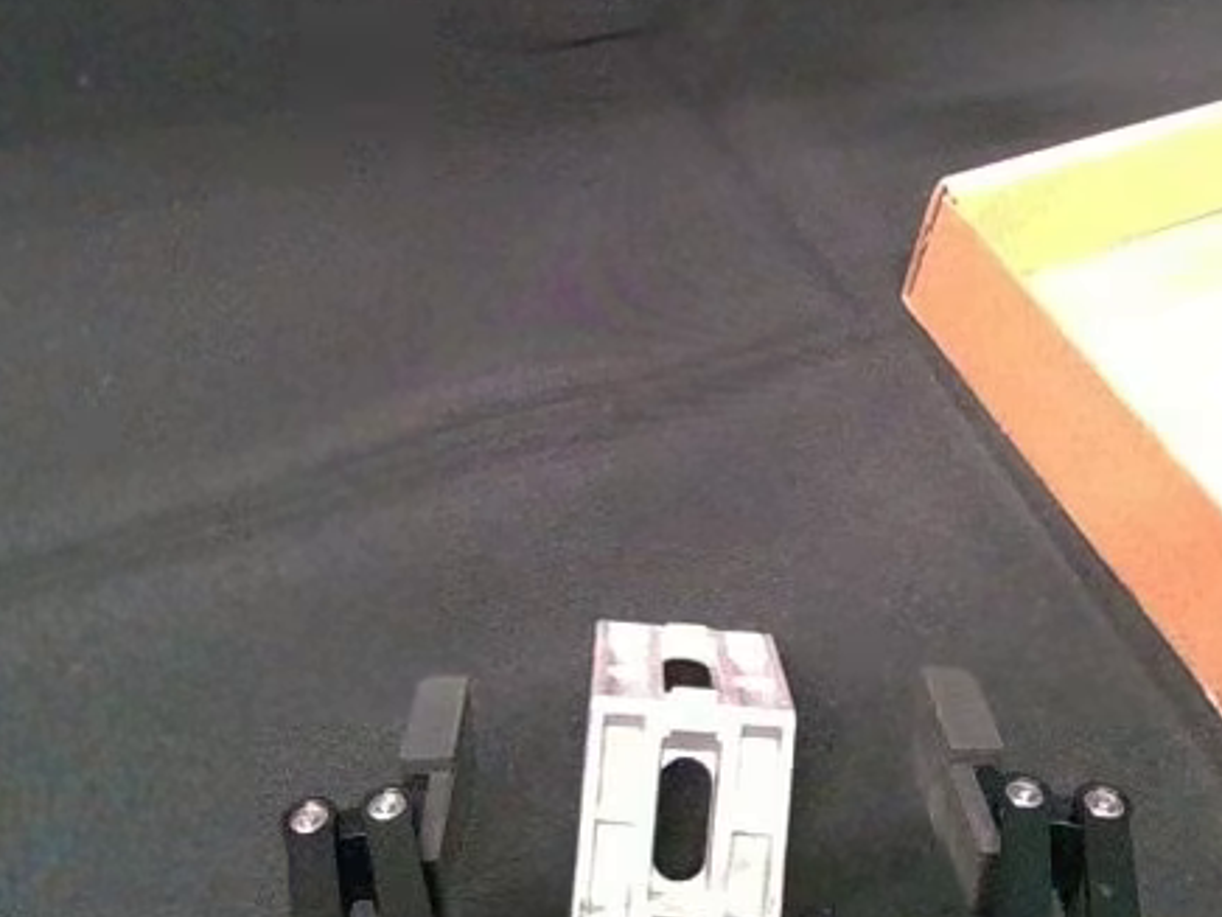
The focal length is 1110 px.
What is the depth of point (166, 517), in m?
0.229
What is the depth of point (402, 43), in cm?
34.2
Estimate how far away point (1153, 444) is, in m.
0.212
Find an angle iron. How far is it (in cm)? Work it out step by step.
Location: (685, 825)
Opposite edges: (583, 772), (789, 790)
Size in the image = √((789 − 583)² + (790 − 772)²) = 207 px
True size ≈ 3.4 cm
Distance = focal length × true size ÷ size in the image = 1110 × 3.4 ÷ 207 = 18.2 cm
